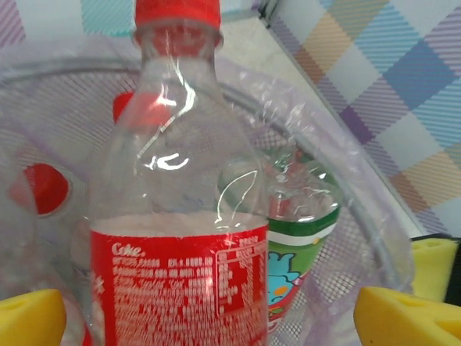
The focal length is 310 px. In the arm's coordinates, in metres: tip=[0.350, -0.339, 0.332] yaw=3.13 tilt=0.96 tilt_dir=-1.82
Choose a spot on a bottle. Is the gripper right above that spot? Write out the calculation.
Bottle: pixel (178, 254)
Where the gripper would land: (209, 305)
Offset right in the picture ≈ -0.013 m
Offset up in the picture ≈ 0.012 m
Picture right, in the arm's axes = (cos(yaw), sin(yaw)) = (cos(3.13), sin(3.13)) = (-1.000, 0.012)
Picture up, in the arm's axes = (-sin(yaw), cos(yaw)) = (-0.012, -1.000)
Move = offset right × picture right + offset up × picture up = -0.013 × (-1.000, 0.012) + 0.012 × (-0.012, -1.000) = (0.013, -0.012) m
New position = tip + move = (0.350, -0.339) + (0.013, -0.012) = (0.363, -0.351) m
Distance to move = √(0.013² + (-0.012)²) = 0.018 m
Lined up (within 0.02 m)? 0.018 < 0.02, so yes
